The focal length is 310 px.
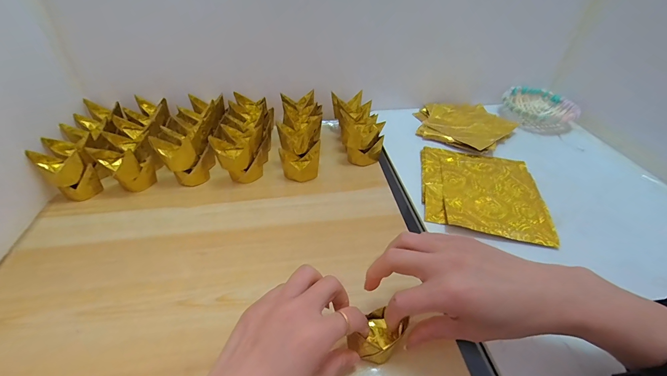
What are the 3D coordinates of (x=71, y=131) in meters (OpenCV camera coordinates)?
(-0.372, -0.080, 0.443)

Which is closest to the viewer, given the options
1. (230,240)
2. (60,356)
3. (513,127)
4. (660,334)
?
(660,334)

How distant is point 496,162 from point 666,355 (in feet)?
1.00

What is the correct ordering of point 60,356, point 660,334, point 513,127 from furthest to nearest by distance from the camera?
point 513,127 → point 60,356 → point 660,334

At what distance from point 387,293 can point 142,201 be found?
1.119ft

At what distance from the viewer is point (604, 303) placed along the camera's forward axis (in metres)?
0.21

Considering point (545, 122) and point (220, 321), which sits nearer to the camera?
point (220, 321)

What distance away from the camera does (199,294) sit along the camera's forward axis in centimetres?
31.2

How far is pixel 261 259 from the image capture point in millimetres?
344

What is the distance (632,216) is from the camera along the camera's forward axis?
0.38 m

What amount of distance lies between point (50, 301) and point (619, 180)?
0.70 meters

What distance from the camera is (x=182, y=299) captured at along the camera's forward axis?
12.13 inches

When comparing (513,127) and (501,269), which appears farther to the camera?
(513,127)

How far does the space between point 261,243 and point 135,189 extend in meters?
0.21

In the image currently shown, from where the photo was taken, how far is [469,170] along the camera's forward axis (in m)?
0.44

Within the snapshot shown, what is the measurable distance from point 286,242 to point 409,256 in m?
0.17

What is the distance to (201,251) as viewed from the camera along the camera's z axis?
0.35 meters

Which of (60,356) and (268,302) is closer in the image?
(268,302)

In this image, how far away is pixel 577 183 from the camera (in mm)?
425

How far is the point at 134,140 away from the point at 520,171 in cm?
55.9

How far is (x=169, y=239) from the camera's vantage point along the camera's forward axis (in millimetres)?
367

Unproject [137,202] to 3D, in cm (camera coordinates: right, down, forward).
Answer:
(-26.3, 2.0, 42.0)

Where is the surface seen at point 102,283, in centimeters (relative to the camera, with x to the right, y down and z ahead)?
(-23.8, 9.9, 32.2)
